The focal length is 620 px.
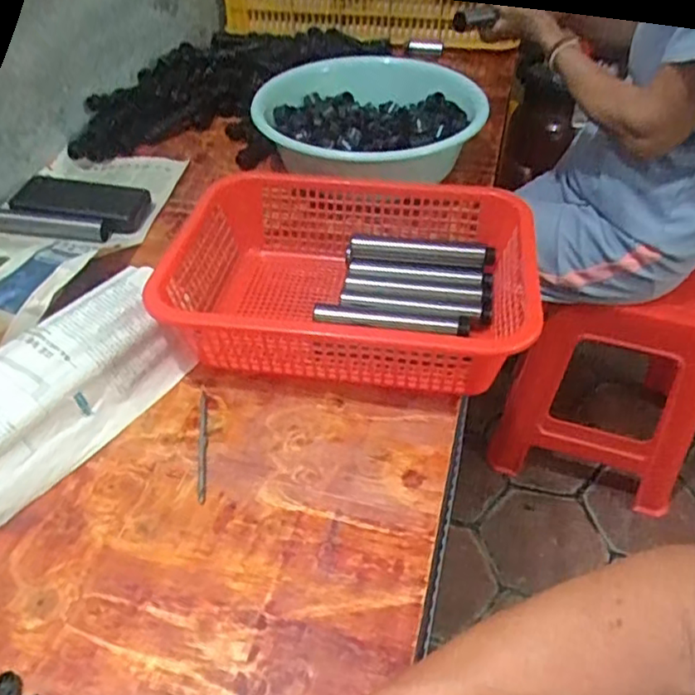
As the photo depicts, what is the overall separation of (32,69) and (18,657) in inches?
28.35

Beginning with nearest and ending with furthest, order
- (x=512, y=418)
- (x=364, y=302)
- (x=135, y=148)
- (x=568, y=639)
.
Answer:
(x=568, y=639)
(x=364, y=302)
(x=135, y=148)
(x=512, y=418)

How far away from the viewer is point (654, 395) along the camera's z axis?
1398 mm

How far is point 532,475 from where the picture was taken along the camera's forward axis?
1261 millimetres

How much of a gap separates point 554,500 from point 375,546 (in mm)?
860

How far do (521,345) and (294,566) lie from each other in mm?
240

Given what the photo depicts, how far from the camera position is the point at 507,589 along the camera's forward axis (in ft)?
3.543

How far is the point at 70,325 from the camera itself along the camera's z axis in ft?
1.743

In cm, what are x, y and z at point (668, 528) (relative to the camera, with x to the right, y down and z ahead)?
(62.3, 35.2, 119.9)

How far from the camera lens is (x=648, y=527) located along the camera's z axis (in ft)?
3.959

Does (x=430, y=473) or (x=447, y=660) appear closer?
(x=447, y=660)

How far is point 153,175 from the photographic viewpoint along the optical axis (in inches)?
33.17

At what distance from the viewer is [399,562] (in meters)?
0.448

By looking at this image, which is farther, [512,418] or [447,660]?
[512,418]

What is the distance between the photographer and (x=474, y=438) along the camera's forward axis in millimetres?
1248

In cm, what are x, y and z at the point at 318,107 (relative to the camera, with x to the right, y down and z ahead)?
(-3.9, -32.6, 83.9)

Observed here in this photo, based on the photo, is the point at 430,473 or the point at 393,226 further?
the point at 393,226

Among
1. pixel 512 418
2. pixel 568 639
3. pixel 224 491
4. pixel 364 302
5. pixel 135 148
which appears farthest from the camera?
pixel 512 418

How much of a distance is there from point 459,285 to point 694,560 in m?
0.363

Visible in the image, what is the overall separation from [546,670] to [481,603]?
799mm

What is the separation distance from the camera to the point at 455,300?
617 mm

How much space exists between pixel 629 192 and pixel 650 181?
28 mm

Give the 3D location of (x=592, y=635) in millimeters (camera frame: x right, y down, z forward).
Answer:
(128, 150, 322)
